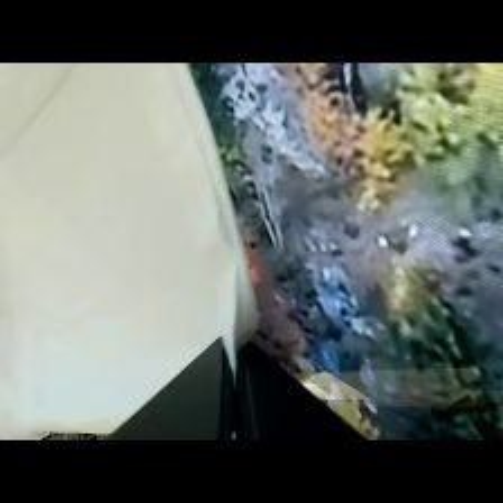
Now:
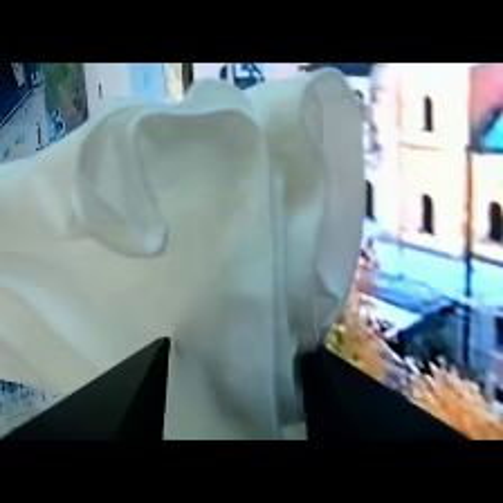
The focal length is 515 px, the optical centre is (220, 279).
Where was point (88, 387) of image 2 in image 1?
on the gripper
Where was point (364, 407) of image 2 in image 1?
on the gripper
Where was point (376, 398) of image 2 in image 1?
on the gripper
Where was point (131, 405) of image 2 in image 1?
on the gripper
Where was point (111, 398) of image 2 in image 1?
on the gripper
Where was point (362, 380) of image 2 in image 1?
on the gripper
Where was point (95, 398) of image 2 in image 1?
on the gripper
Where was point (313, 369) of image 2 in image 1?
on the gripper
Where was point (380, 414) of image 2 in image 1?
on the gripper
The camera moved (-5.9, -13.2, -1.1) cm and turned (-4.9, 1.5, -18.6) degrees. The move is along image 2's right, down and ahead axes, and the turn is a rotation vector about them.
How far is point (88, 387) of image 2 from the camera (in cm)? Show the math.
In image 1: it moves with the camera, so can't triangulate
Depth by eye ~ 12.7 cm
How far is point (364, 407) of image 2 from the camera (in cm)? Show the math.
In image 1: it moves with the camera, so can't triangulate
Depth by eye ~ 11.7 cm
